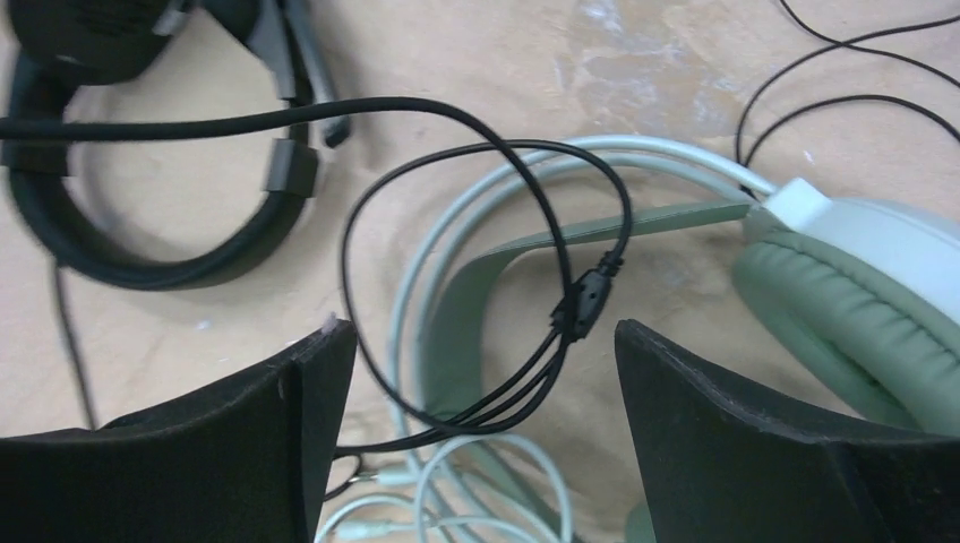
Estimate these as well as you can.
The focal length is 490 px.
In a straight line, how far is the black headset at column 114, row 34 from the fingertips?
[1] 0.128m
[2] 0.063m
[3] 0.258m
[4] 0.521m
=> [3]
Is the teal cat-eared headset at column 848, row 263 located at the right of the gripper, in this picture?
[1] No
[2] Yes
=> [2]
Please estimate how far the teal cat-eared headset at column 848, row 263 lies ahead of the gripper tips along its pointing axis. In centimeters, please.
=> 1.3cm
